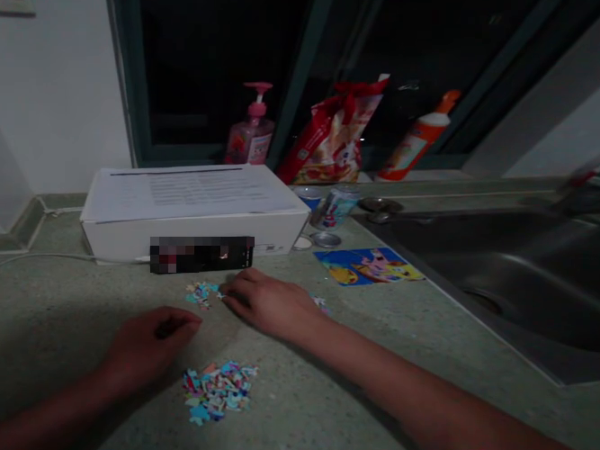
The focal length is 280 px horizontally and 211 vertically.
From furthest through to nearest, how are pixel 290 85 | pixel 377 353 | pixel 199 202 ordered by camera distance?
pixel 290 85 > pixel 199 202 > pixel 377 353

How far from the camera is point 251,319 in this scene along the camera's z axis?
0.352m

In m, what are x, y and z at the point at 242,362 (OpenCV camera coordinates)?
(-0.062, 0.217, 0.317)

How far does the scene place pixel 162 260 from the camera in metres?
0.380

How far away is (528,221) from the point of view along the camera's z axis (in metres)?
0.950

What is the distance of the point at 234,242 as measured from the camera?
451 mm

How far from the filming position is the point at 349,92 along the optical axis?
25.35 inches

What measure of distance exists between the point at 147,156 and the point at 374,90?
0.499 metres

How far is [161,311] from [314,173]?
536 millimetres

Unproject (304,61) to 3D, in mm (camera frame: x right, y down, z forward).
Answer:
(-2, -426, 642)

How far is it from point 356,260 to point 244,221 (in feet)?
0.795

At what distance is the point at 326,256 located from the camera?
56.6cm

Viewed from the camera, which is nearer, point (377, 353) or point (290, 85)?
point (377, 353)

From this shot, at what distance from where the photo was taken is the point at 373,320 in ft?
1.468

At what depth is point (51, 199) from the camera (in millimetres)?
481

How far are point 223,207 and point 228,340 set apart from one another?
0.251 m

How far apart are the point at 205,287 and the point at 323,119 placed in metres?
0.519

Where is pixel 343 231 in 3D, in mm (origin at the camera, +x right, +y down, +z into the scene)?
(80, 20, 658)

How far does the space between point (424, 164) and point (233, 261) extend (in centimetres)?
80.3

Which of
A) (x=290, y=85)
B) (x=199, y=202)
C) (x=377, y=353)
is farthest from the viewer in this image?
(x=290, y=85)

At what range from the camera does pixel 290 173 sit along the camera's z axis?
721 millimetres

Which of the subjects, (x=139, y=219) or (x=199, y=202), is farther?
(x=199, y=202)

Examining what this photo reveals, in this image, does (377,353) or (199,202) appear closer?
(377,353)
